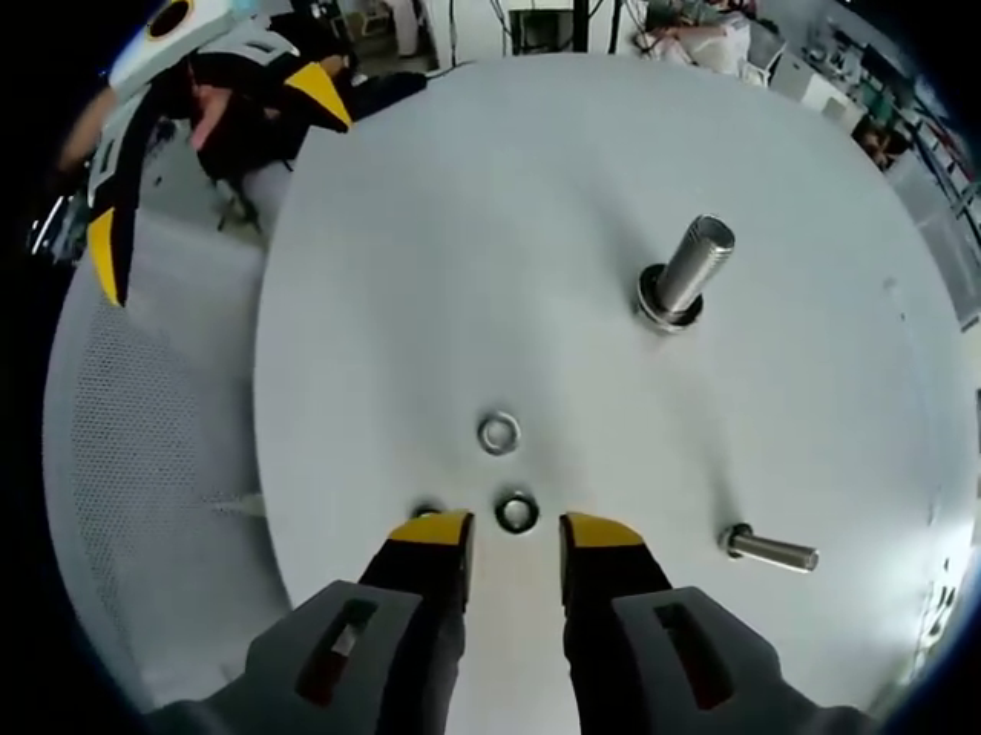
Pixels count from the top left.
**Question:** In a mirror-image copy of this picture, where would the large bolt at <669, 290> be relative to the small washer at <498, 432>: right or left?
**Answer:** left

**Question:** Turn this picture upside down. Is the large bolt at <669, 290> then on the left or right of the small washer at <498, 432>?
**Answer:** left

